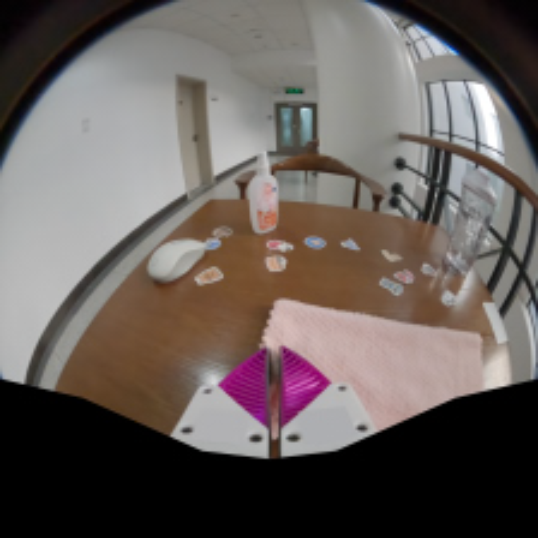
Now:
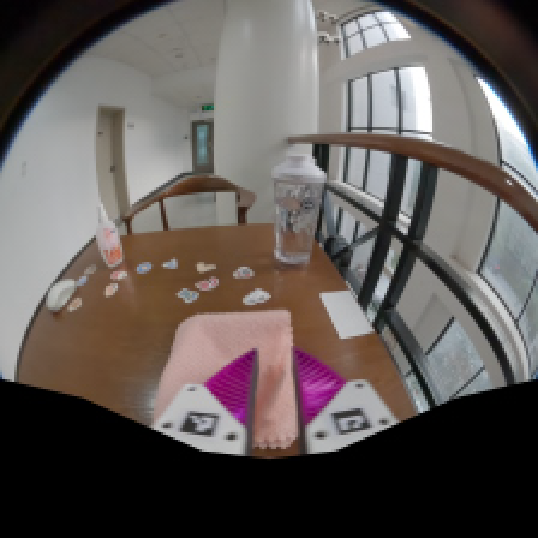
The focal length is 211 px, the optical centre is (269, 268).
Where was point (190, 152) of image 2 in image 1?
[275, 132]
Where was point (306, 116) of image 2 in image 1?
[412, 115]
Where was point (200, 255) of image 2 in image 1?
[377, 241]
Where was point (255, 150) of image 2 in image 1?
[367, 139]
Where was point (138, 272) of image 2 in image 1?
[308, 247]
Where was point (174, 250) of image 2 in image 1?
[341, 229]
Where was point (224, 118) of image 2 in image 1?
[332, 102]
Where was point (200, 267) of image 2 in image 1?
[386, 256]
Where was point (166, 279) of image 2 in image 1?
[355, 263]
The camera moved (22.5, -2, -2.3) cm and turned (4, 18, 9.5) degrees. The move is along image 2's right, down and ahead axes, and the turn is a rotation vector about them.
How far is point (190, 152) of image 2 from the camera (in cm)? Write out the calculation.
Same point in image 1: (275, 132)
Lens distortion: too large to triangulate
Depth by eye ≈ 606.4 cm
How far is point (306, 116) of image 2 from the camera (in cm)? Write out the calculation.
Same point in image 1: (412, 115)
Lens distortion: too large to triangulate
Depth by eye ≈ 121.4 cm
